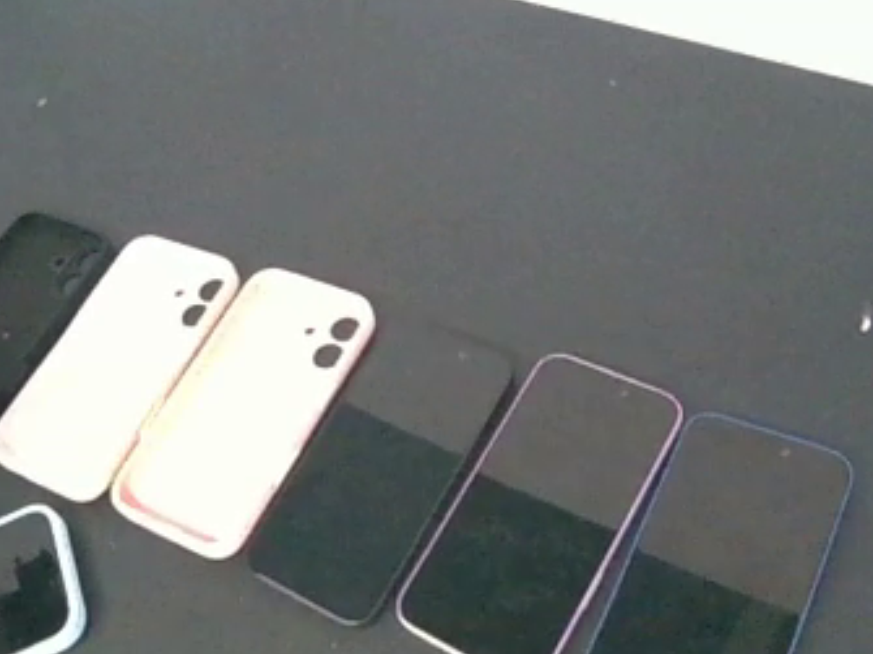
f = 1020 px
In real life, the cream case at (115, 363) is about 15.3 cm long.
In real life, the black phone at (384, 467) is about 14.6 cm long.
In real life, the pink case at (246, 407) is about 15.4 cm long.
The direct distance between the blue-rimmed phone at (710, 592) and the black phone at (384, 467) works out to 15.1 cm.
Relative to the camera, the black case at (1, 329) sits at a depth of 57.0 cm.
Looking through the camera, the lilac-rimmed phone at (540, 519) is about 44.2 cm away.
